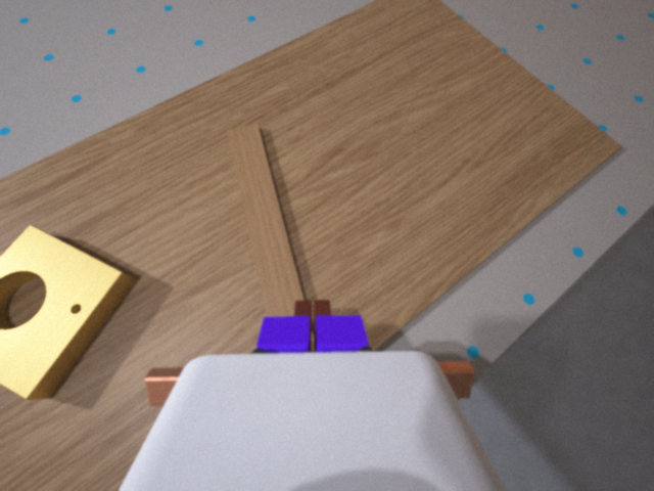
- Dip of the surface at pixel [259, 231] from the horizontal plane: 0 deg
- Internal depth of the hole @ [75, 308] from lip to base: 6 mm
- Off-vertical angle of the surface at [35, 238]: 90 deg
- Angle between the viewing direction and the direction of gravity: 22 deg
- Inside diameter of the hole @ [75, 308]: 5 mm
